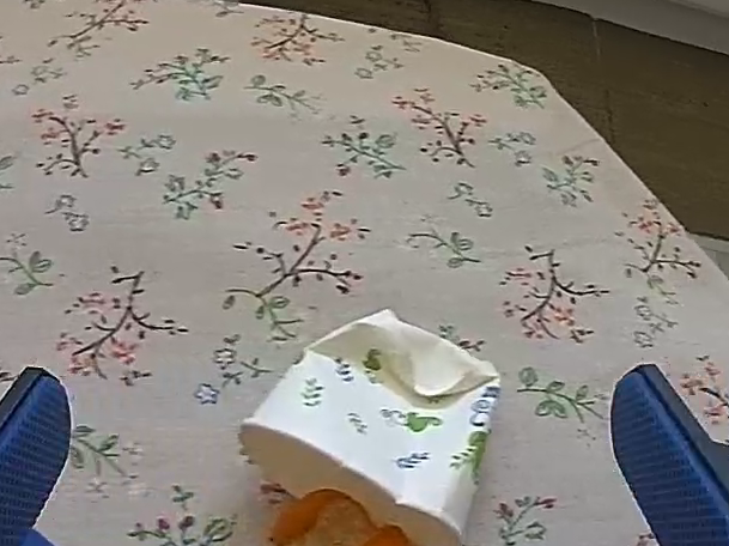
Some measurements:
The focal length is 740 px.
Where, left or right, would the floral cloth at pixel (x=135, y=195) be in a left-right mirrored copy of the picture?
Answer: Right
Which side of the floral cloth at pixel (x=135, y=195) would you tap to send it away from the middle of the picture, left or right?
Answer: Right
